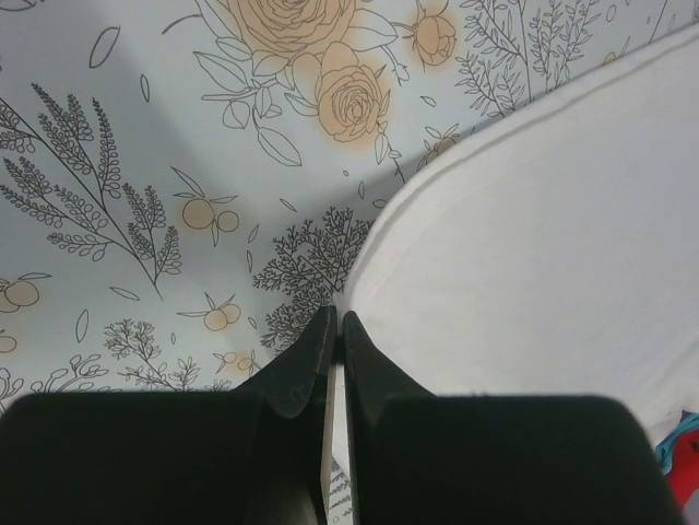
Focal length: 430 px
Operator: does the point at [682, 35] exceed 10 cm in distance from the camera
1) Yes
2) No
Robot: 1
Operator: For this image, determine the depth of the point at [454, 93].
1) 6 cm
2) 9 cm
3) 12 cm
4) 17 cm
Robot: 4
Operator: The point at [537, 499] is less than 1.7 cm from camera, true?
1) Yes
2) No
Robot: 2
Operator: Tell me which of the point at [685, 322] and the point at [344, 322] sits nearer to the lens.
1) the point at [685, 322]
2) the point at [344, 322]
Robot: 2
Operator: I want to know how far the point at [345, 149] is from the camera.
1) 9 cm
2) 16 cm
Robot: 2
Operator: what depth is the point at [424, 214] at
1) 20 cm
2) 9 cm
Robot: 1
